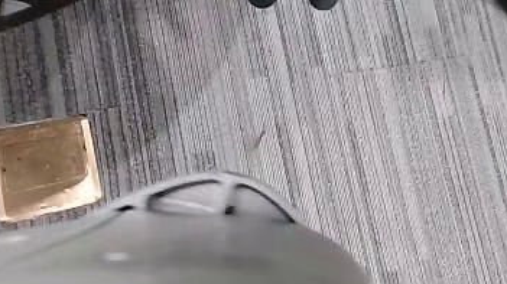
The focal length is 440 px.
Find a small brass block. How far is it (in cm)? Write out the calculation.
Position in the image: (44, 169)
Endpoints: (34, 121), (51, 214)
Apparent size = √((51 − 34)² + (214 − 121)²) = 95 px
Actual size ≈ 10.0 cm
Distance = focal length × actual size / apparent size = 440 × 10.0 / 95 = 46.3 cm
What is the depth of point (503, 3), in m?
0.07
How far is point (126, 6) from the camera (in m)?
0.55
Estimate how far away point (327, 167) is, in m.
0.61
